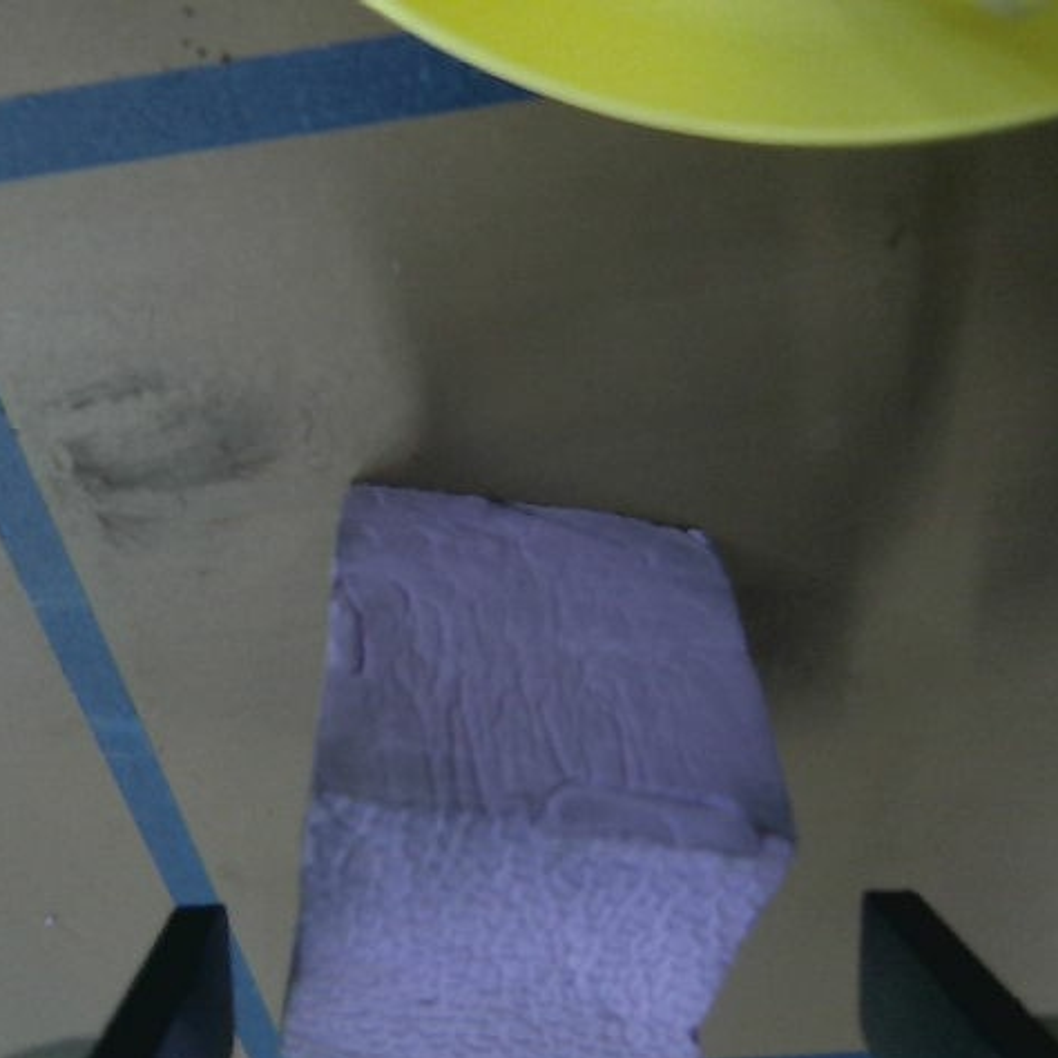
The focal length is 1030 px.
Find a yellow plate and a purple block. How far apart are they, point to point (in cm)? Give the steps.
Yellow plate: at (789, 68), depth ≈ 11.2 cm
Purple block: at (534, 780), depth ≈ 11.7 cm
Offset across the image ≈ 8.3 cm
Depth offset = 11.7 − 11.2 = 0.5 cm
Distance = √(offset across the image² + depth offset²) = √(8.3² + 0.5²) = 8.3 cm
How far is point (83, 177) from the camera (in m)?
0.14
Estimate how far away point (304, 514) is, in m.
0.17
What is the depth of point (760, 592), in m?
0.17
